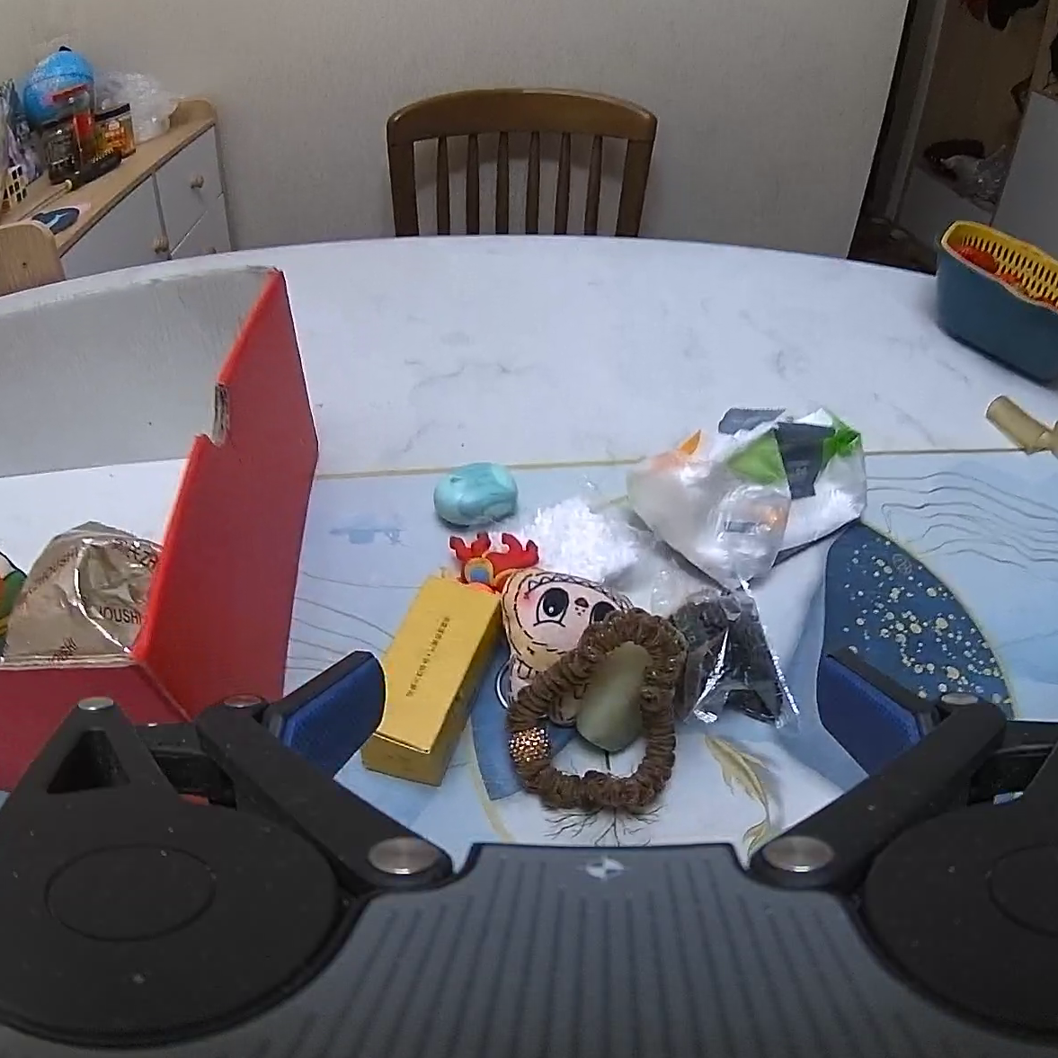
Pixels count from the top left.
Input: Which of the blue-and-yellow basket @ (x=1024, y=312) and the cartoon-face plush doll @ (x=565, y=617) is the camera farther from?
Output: blue-and-yellow basket
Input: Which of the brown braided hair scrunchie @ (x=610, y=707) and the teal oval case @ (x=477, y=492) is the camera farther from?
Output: teal oval case
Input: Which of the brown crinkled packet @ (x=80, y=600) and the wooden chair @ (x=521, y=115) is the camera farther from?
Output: wooden chair
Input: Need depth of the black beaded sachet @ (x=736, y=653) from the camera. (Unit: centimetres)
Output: 24.7
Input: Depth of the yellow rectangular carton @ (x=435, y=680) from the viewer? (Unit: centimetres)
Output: 22.2
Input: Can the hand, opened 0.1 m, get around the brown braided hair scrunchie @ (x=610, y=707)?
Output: Yep.
